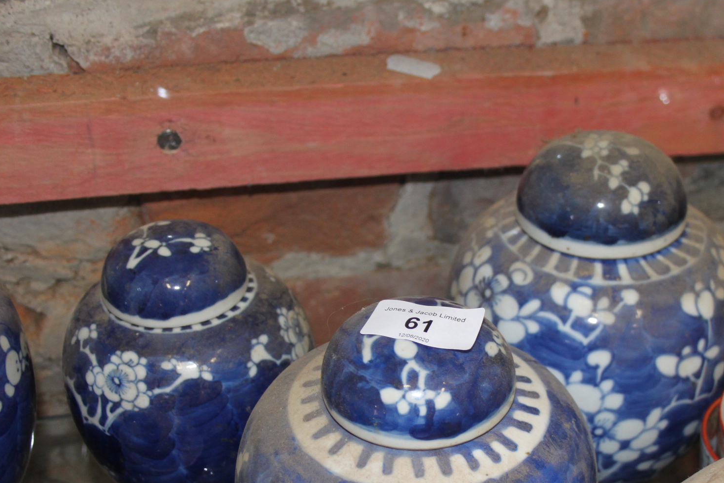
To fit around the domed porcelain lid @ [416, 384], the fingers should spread 6.2 cm.
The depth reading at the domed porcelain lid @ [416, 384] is 36.9 cm.
